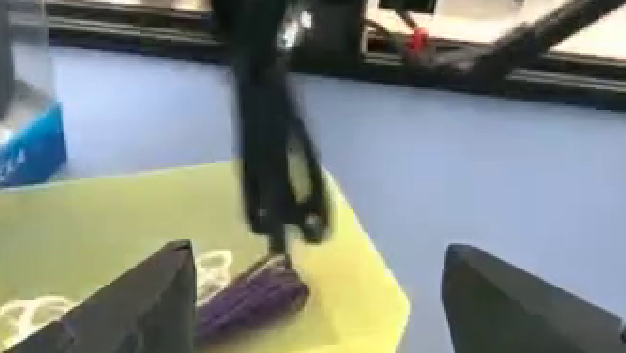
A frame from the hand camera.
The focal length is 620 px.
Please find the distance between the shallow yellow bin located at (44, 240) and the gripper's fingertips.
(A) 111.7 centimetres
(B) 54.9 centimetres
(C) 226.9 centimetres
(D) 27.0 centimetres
(D)

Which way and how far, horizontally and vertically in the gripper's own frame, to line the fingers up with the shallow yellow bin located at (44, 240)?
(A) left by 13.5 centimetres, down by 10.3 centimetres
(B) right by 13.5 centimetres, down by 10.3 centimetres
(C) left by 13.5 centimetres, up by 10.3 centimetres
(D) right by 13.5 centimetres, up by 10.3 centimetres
(A)

